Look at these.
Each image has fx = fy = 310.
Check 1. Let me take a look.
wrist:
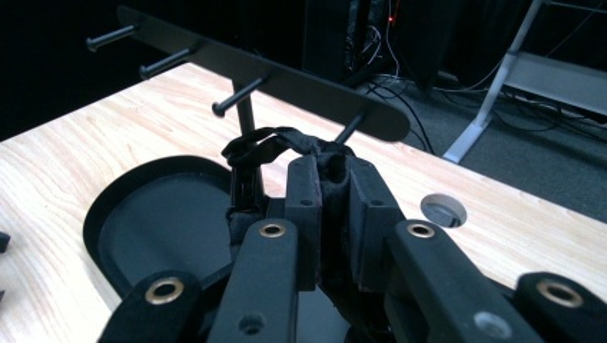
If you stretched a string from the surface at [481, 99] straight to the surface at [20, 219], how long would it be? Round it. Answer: 1.9m
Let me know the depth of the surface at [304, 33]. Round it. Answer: 1.2m
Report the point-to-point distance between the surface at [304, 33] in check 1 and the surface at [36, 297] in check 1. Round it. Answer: 1.2m
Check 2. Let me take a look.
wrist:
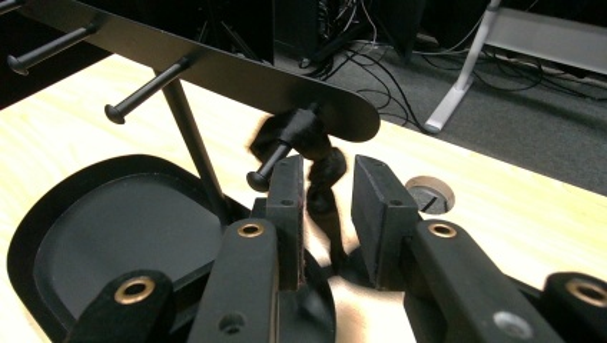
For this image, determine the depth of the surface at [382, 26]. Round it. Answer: 1.7m
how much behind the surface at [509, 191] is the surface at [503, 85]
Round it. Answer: 1.2m
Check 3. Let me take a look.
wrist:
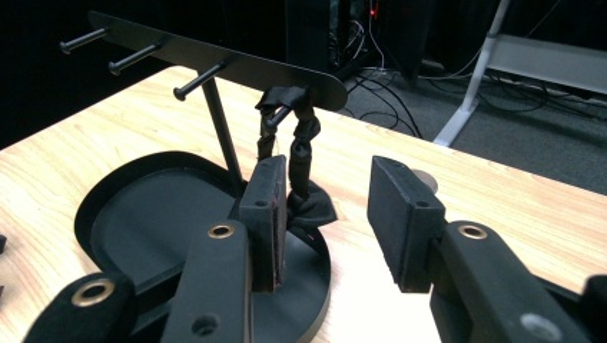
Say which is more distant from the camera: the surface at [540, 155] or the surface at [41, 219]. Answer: the surface at [540, 155]
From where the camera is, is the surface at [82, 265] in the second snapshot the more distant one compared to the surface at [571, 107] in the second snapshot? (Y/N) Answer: N
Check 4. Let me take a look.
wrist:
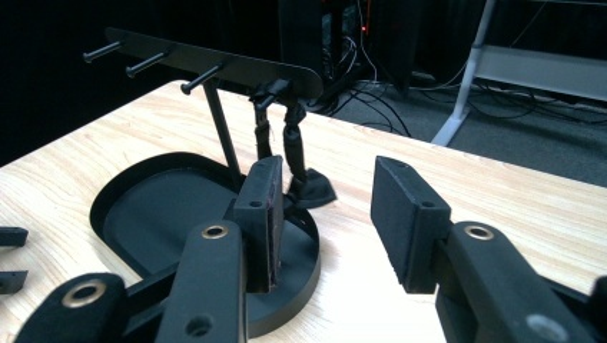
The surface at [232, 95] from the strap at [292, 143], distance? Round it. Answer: 0.4m
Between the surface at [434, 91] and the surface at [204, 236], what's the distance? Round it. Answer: 2.0m
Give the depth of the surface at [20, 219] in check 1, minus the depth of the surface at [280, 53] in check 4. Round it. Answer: -1.0m
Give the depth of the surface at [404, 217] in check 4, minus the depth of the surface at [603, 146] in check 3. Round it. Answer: -1.2m
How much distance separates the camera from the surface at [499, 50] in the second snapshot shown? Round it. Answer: 1.6m
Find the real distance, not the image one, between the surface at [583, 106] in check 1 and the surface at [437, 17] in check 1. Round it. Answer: 0.7m
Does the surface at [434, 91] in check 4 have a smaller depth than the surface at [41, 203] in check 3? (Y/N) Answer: N
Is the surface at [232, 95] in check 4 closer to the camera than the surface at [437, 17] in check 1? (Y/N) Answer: Y
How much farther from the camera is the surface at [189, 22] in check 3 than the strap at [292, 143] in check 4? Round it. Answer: 1.0m
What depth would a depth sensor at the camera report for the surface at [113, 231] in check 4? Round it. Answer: 0.4m
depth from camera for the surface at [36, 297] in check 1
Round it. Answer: 0.3m
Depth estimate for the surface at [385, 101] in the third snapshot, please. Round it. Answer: 1.7m
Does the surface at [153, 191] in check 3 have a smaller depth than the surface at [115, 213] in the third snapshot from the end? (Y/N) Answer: N
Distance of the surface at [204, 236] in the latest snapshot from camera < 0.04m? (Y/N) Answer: N
